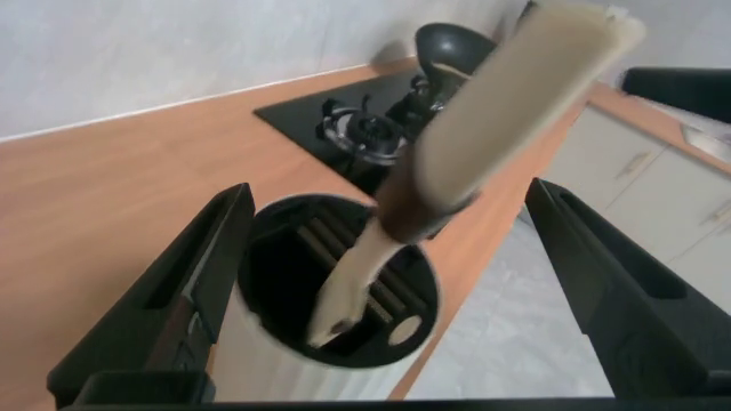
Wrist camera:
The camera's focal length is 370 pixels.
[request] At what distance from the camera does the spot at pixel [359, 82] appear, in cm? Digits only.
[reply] 98.4
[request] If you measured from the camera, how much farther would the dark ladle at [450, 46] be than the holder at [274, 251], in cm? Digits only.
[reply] 82.1
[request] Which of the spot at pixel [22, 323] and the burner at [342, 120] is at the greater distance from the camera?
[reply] burner at [342, 120]
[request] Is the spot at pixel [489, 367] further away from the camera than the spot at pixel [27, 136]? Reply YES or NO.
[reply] YES
